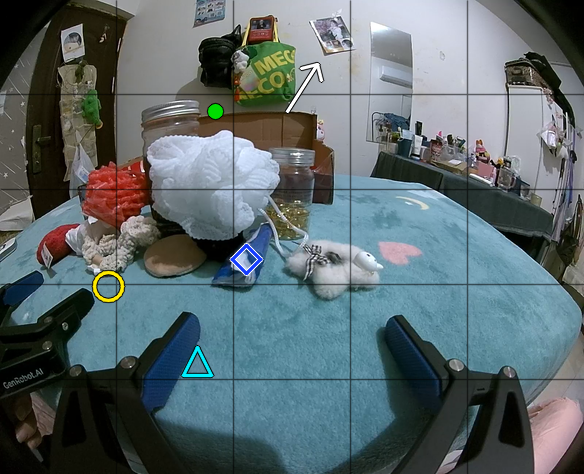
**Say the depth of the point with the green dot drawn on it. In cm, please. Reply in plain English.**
The point with the green dot drawn on it sits 107.5 centimeters from the camera.

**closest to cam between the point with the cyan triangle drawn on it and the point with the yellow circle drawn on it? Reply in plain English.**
In the comparison between the point with the cyan triangle drawn on it and the point with the yellow circle drawn on it, the closer to the camera is the point with the cyan triangle drawn on it.

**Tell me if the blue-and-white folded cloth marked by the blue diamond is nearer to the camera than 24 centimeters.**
Yep

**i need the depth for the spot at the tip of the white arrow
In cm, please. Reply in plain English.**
As far as I can tell, the spot at the tip of the white arrow is 93.5 centimeters from the camera.

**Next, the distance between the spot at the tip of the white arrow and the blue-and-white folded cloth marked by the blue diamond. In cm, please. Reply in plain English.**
The distance of the spot at the tip of the white arrow from the blue-and-white folded cloth marked by the blue diamond is about 135.8 centimeters.

